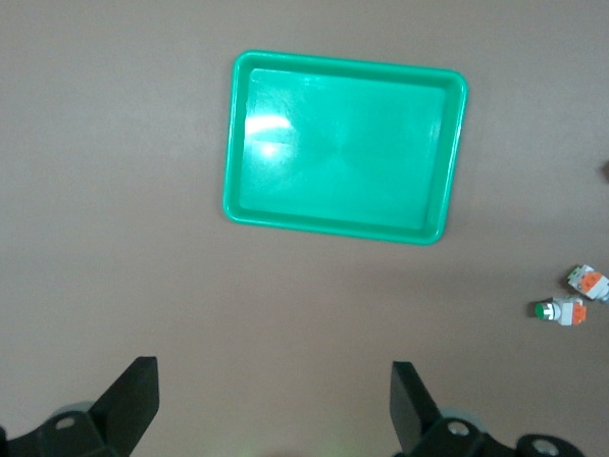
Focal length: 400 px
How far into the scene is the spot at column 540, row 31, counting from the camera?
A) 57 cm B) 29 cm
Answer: A) 57 cm
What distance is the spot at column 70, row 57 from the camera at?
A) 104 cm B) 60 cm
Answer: B) 60 cm
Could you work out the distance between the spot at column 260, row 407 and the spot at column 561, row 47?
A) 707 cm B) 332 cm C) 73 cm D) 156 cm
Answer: C) 73 cm
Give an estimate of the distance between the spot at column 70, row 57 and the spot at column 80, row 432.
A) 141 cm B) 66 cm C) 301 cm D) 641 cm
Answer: B) 66 cm
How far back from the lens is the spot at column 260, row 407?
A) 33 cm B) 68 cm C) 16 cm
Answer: B) 68 cm
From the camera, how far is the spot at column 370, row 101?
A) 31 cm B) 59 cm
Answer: B) 59 cm
